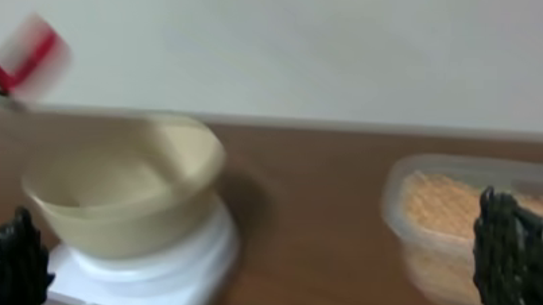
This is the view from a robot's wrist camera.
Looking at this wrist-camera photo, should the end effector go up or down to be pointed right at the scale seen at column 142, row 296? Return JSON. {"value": "down"}
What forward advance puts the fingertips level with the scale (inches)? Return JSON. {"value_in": 6.8}
